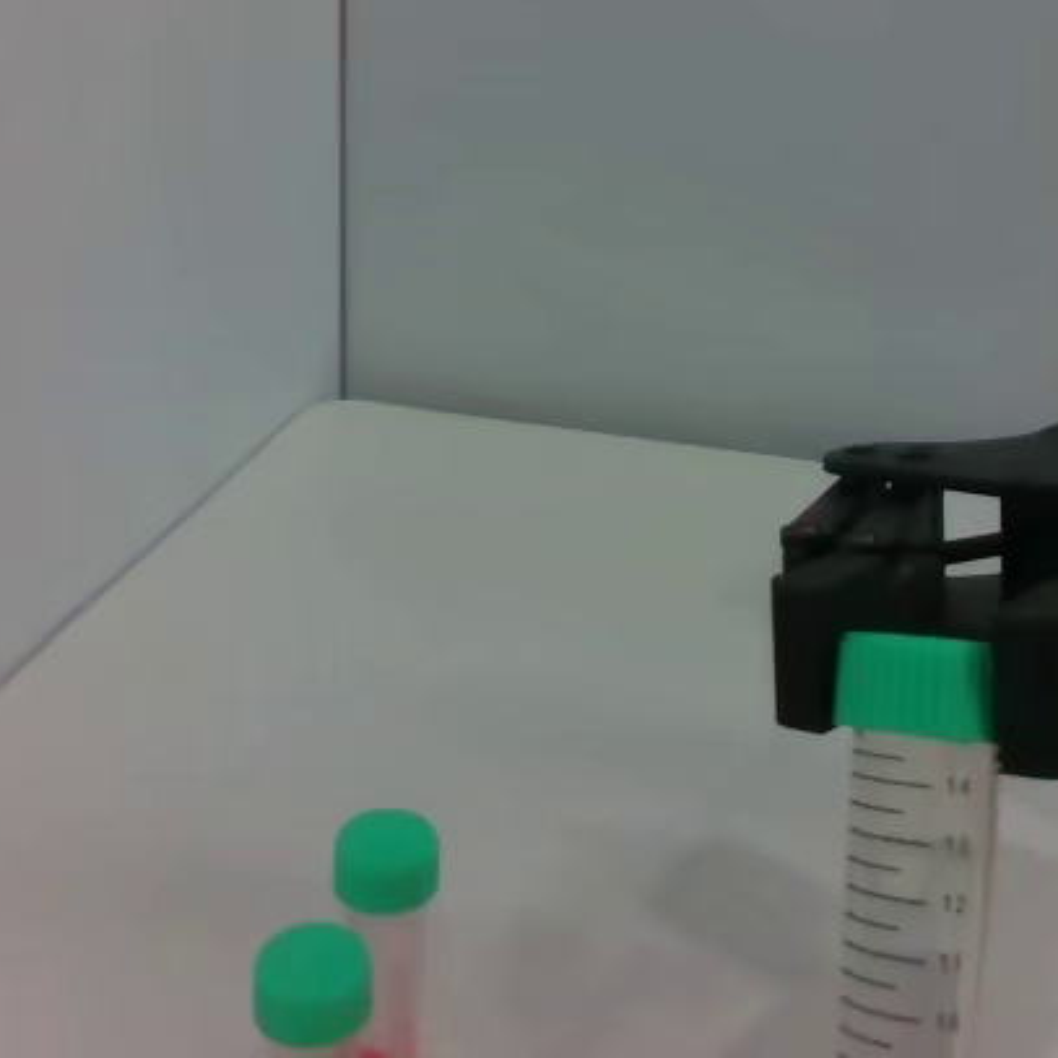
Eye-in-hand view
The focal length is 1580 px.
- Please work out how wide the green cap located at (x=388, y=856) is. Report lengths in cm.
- 2.0 cm
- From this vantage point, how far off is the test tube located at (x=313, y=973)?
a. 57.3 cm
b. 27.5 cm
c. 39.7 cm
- b.
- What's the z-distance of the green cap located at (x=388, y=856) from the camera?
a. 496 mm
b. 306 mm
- b.
